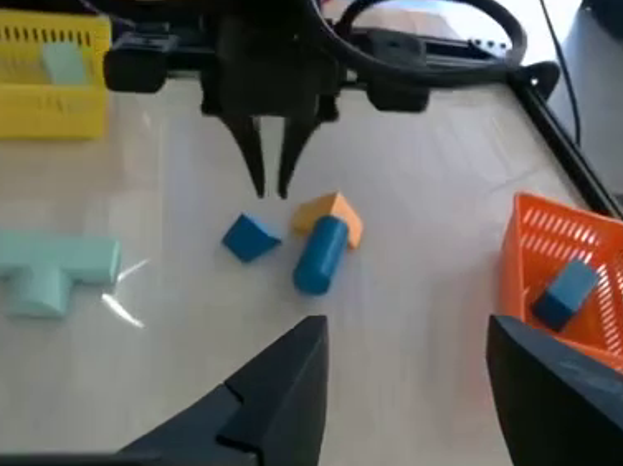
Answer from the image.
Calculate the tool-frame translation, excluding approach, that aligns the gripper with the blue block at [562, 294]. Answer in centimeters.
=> Shift 14.0 centimeters right and 12.5 centimeters down.
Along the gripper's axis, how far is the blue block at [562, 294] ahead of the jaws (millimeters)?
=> I'd say 288 millimeters.
